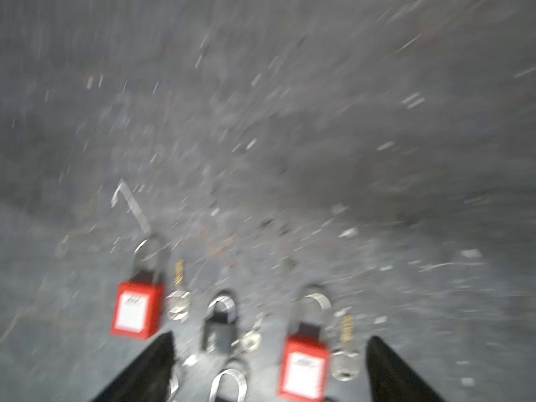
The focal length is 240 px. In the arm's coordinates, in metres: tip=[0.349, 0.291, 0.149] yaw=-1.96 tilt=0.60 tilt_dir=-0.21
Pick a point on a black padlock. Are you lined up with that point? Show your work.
Black padlock: pixel (218, 327)
Spot straight below the gripper: (285, 284)
Offset right in the picture ≈ -0.065 m
Offset up in the picture ≈ -0.039 m
Picture right, in the arm's axes = (cos(yaw), sin(yaw)) = (cos(-1.96), sin(-1.96)) = (-0.379, -0.925)
Picture up, in the arm's axes = (-sin(yaw), cos(yaw)) = (0.925, -0.379)
Move = offset right * picture right + offset up * picture up = -0.065 * (-0.379, -0.925) + (-0.039) * (0.925, -0.379) = (-0.011, 0.075) m
Target = tip + move = (0.349, 0.291) + (-0.011, 0.075) = (0.338, 0.366) m
Distance to move = sqrt((-0.011)^2 + 0.075^2) = 0.076 m
Lined up (within 0.02 m)? 0.076 >= 0.02, so no
